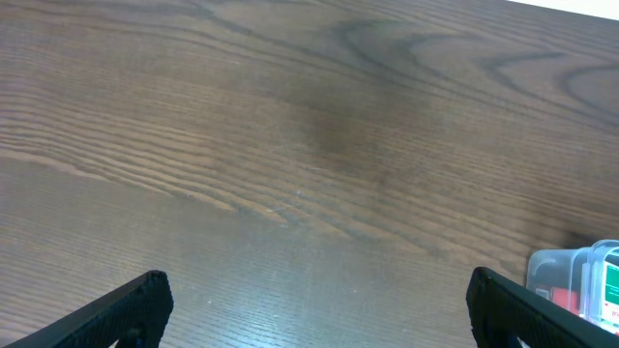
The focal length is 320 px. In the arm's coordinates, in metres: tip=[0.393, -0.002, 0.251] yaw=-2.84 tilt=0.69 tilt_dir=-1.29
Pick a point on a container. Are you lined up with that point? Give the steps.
Container: pixel (573, 275)
Going straight down, the gripper lands at: (306, 258)
Offset right in the image ~ 0.255 m
Offset up in the image ~ -0.013 m
Image right, in the arm's axes = (cos(yaw), sin(yaw)) = (cos(-2.84), sin(-2.84)) = (-0.955, -0.297)
Image up, in the arm's axes = (-sin(yaw), cos(yaw)) = (0.297, -0.955)
Move = offset right * image right + offset up * image up = 0.255 * (-0.955, -0.297) + (-0.013) * (0.297, -0.955) = (-0.247, -0.063) m
New position = tip + move = (0.393, -0.002) + (-0.247, -0.063) = (0.146, -0.065) m
Length of the move = sqrt((-0.247)**2 + (-0.063)**2) = 0.255 m
Lined up (within 0.02 m)? 0.255 >= 0.02, so no
